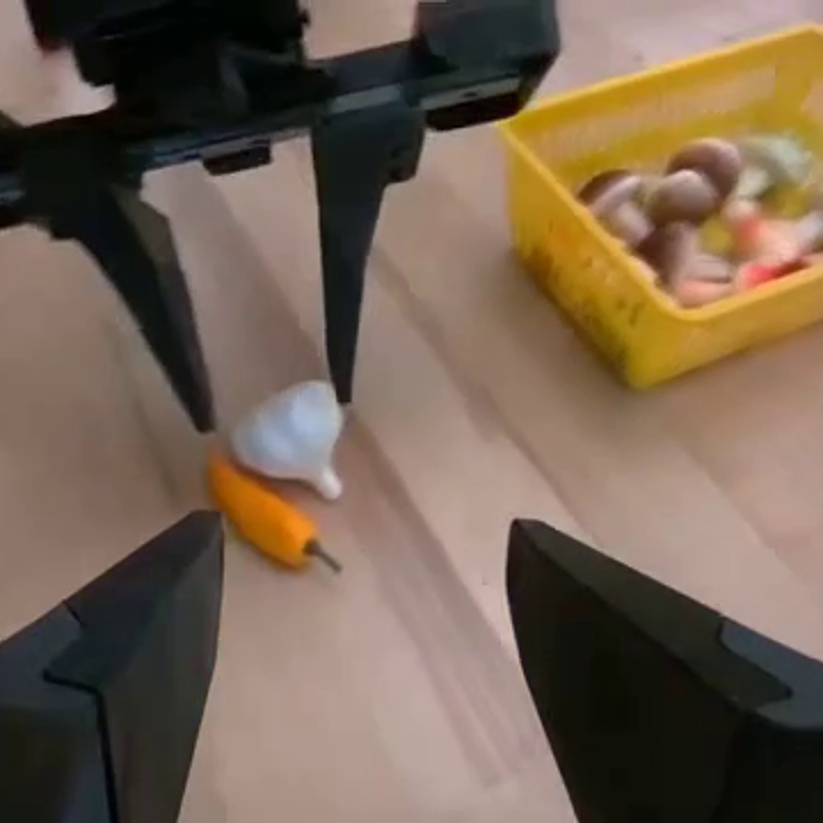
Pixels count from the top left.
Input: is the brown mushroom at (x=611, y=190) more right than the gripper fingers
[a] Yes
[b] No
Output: [a]
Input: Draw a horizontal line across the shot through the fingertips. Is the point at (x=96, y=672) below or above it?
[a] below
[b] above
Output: [a]
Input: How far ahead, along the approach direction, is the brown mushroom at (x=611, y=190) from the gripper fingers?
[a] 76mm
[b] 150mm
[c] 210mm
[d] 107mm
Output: [c]
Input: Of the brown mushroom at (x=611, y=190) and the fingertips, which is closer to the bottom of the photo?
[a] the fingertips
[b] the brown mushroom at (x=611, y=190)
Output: [a]
